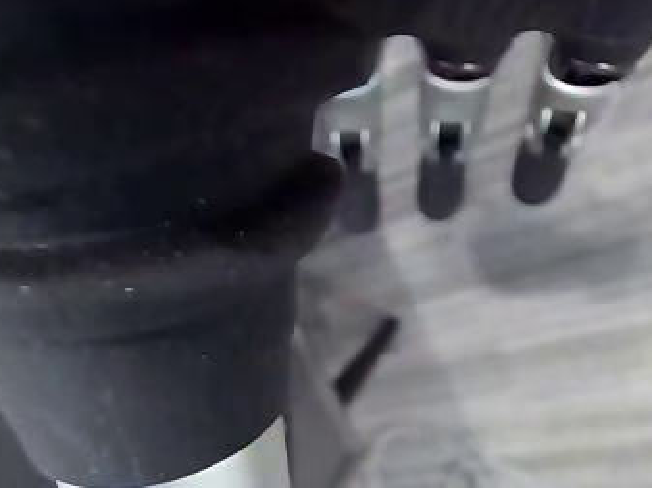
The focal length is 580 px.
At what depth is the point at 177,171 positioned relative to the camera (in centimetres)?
5.6

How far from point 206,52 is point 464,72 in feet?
0.295

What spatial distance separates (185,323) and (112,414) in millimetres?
13

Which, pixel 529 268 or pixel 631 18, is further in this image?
pixel 529 268

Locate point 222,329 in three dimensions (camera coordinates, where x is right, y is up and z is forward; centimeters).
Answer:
(-1.1, -0.9, 6.3)

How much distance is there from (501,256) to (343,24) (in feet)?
2.082

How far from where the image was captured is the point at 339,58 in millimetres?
65

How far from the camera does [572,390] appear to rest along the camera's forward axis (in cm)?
68.6

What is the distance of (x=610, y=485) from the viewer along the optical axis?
2.336 ft

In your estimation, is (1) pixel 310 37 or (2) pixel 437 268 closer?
(1) pixel 310 37

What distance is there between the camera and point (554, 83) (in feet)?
0.398

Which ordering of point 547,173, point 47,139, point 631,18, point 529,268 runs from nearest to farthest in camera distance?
point 47,139 → point 631,18 → point 547,173 → point 529,268

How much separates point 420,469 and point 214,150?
887mm

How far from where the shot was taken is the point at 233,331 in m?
0.064

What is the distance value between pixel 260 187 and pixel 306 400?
0.541m

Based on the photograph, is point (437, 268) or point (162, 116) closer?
point (162, 116)

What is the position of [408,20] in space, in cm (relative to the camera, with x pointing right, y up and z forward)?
(1.4, 3.7, 9.9)

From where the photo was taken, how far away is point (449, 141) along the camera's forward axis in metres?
0.156

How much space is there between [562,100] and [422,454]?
801 millimetres

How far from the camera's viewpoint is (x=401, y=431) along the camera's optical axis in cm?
84.1

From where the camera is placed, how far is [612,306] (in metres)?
0.623

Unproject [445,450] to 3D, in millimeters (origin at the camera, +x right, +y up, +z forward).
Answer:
(175, -305, 817)

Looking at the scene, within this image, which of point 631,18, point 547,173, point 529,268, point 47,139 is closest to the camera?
point 47,139
